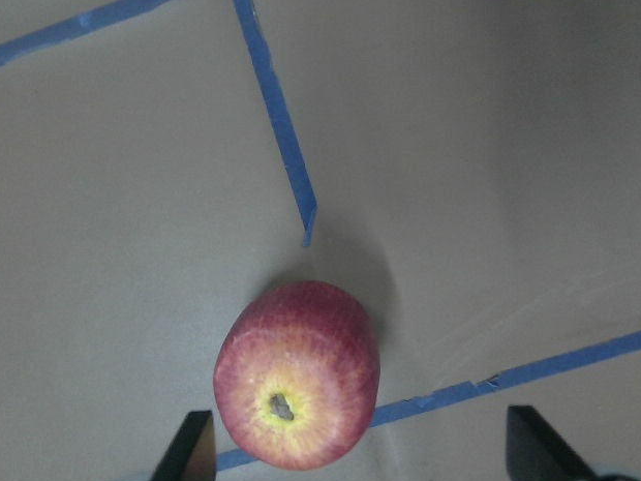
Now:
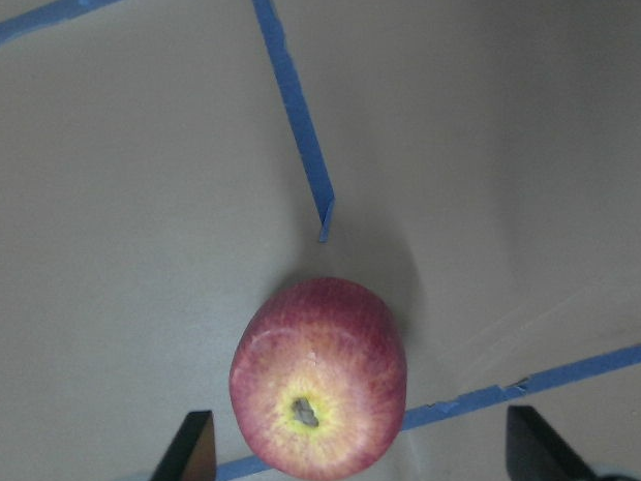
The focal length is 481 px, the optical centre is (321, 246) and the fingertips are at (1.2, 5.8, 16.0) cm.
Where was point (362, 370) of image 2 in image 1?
[332, 369]
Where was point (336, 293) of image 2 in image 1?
[313, 297]
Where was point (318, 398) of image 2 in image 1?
[293, 394]
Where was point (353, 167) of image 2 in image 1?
[334, 176]
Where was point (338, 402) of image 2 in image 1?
[311, 398]
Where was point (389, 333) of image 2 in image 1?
[360, 334]
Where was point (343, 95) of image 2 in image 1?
[325, 110]
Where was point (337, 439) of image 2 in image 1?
[310, 431]
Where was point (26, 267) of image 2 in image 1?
[28, 270]
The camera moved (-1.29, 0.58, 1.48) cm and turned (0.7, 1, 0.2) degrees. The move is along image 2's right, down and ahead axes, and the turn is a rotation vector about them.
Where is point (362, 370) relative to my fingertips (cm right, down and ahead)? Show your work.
Match in image 1: (332, 369)
Lens distortion: small
With the camera's turn undone = (332, 369) rotated by (-0.7, -1, -0.2) degrees = (324, 375)
Shift in x = 324 - 362 = -38 px
Pixels from centre = 324 - 321 = 3 px
Depth = (focal length * move right - pixels from centre * move ahead) / shift = (481 * (-1.29) - 3 * 1.48) / (-38) = (-620.49 - 4.44) / (-38) = -624.93 / (-38) = 16.4 cm
Right of the camera = (x - centre x) * depth / focal length = (362 - 321) * 16.4 / 481 = 1.4 cm
Down from the camera = (y - centre y) * depth / focal length = (370 - 246) * 16.4 / 481 = 4.2 cm
Offset = (right, down, depth) - fingertips = (1.4, 4.2, 16.4) - (1.2, 5.8, 16.0) = (0.2, -1.6, 0.4) cm
Would closing now pinch that exact spot? maybe
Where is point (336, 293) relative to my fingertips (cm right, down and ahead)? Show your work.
Match in image 1: (313, 297)
Lens distortion: small
With the camera's turn undone = (313, 297) rotated by (-0.7, -1, -0.2) degrees = (305, 303)
Shift in x = 305 - 336 = -31 px
Pixels from centre = 305 - 321 = -16 px
Depth = (focal length * move right - pixels from centre * move ahead) / shift = (481 * (-1.29) - (-16) * 1.48) / (-31) = (-620.49 - (-23.68)) / (-31) = -596.81 / (-31) = 19.3 cm
Right of the camera = (x - centre x) * depth / focal length = (336 - 321) * 19.3 / 481 = 0.6 cm
Down from the camera = (y - centre y) * depth / focal length = (293 - 246) * 19.3 / 481 = 1.9 cm
Offset = (right, down, depth) - fingertips = (0.6, 1.9, 19.3) - (1.2, 5.8, 16.0) = (-0.6, -3.9, 3.3) cm
Would closing now pinch that exact spot? no
